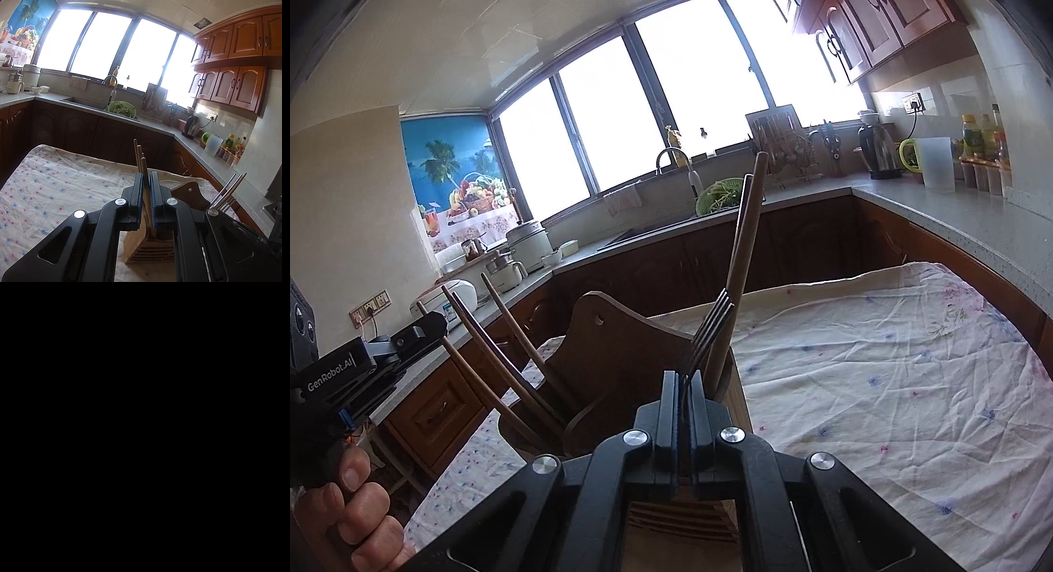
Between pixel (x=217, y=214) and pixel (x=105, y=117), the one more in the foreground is pixel (x=217, y=214).
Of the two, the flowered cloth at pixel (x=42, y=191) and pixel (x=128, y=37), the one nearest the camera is the flowered cloth at pixel (x=42, y=191).
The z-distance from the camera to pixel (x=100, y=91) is 152cm.
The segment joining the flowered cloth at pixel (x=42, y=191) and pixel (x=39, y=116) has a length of 109cm.
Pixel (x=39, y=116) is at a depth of 99cm.
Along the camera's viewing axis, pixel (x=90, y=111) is 108cm out.
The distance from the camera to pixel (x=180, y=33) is 151cm.
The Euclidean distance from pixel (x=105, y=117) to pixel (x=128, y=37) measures 133cm.
